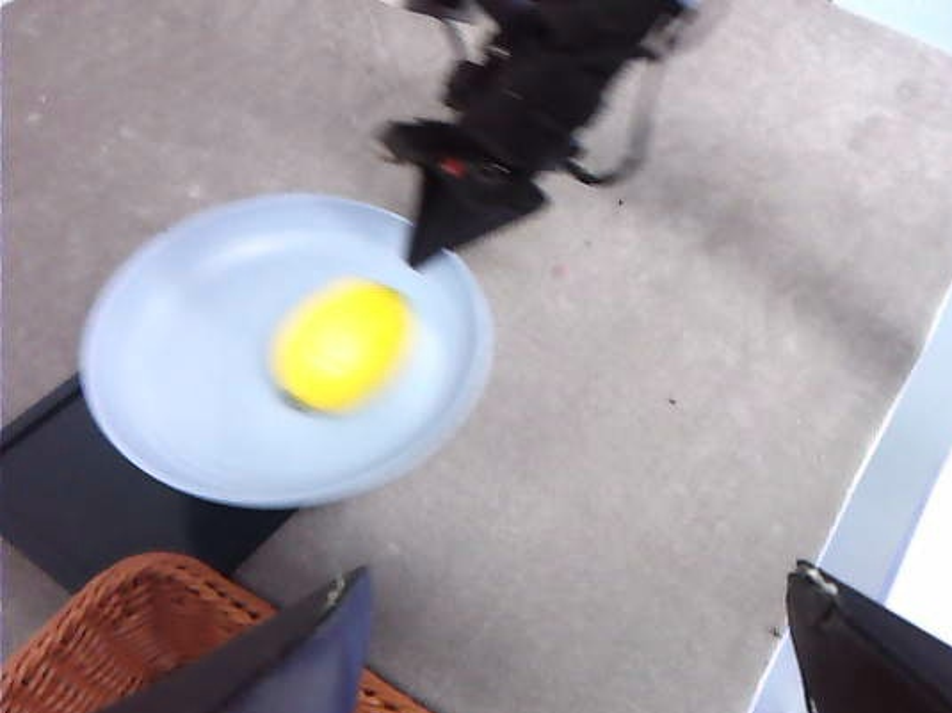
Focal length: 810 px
Check the distance from my fingertips to the wicker basket located at [107, 649]. (in centimetres) Just the number. 34.7
Depth to the plate located at [216, 393], please. (in centimetres) Just the number. 49.8
does the tool need to go right to center on the plate located at [216, 393]
True or false? false
